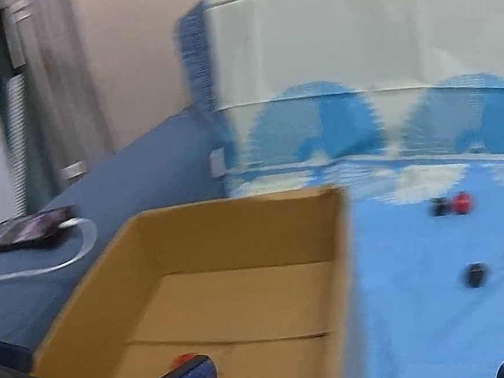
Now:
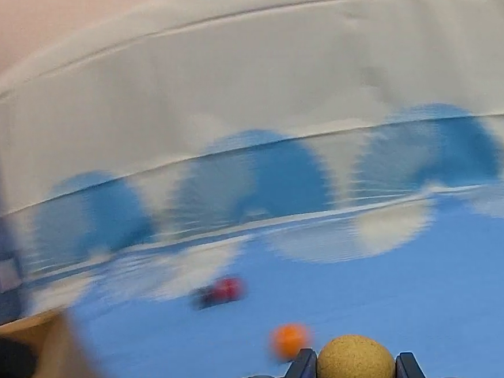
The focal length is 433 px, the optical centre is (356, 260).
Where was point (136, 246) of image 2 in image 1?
[359, 156]
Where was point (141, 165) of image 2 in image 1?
[378, 85]
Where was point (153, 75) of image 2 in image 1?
[399, 9]
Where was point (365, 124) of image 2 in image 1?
out of view
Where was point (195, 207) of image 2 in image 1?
[424, 130]
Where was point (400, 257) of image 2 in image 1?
out of view
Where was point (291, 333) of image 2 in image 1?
out of view
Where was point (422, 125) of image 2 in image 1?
out of view
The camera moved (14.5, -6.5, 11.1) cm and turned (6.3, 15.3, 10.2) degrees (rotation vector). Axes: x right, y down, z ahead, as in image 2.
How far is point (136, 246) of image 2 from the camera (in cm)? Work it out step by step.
Match in image 1: (359, 156)
Lens distortion: too large to triangulate
Depth by eye ~ 67.9 cm
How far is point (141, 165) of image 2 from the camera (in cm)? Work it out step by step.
Match in image 1: (378, 85)
Lens distortion: too large to triangulate
Depth by eye ~ 63.6 cm
